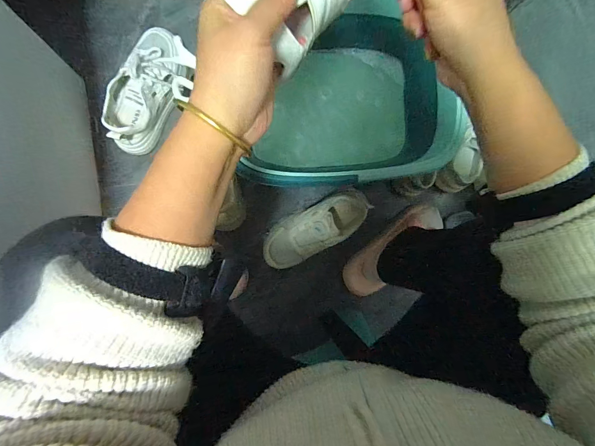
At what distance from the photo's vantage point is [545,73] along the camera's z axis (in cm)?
71.8

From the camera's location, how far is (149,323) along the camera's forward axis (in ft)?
0.665

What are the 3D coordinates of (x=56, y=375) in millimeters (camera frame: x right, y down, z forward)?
(-132, 84, 184)

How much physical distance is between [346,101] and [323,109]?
0.179 feet

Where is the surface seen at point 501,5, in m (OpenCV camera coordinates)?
(0.139, -0.148, 0.220)

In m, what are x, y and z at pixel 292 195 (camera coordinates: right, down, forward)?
(-0.010, -0.063, 0.759)

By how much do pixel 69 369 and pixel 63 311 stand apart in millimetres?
33

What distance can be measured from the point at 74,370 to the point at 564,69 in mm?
943

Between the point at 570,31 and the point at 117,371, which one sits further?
the point at 570,31

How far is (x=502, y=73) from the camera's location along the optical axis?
230 mm

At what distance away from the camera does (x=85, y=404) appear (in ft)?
0.629

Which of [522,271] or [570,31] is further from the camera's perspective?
[570,31]

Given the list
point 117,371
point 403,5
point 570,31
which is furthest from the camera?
point 570,31

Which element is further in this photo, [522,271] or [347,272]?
[347,272]

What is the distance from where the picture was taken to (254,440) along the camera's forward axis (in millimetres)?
205

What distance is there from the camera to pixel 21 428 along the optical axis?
17.5 cm

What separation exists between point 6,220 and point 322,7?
47.5 centimetres

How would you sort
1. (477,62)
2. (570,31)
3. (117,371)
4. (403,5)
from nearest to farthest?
(117,371) → (477,62) → (403,5) → (570,31)

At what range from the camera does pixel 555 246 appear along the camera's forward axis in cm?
23.3

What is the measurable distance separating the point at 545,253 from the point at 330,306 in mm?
549

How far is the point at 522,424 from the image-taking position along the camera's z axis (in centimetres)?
21.0

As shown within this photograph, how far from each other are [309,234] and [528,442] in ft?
1.675

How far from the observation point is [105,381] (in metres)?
0.192
